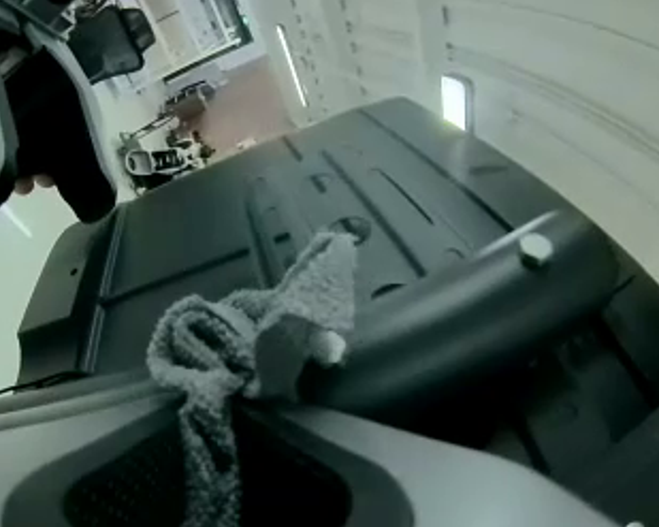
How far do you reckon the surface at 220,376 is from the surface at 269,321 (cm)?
Just about 2.4 cm.
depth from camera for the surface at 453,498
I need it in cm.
About 5.4 cm.
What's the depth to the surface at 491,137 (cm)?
206.8 cm from the camera.
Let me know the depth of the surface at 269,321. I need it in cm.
Approximately 10.7 cm.
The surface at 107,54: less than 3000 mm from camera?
yes
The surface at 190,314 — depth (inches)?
It's roughly 4.0 in from the lens.
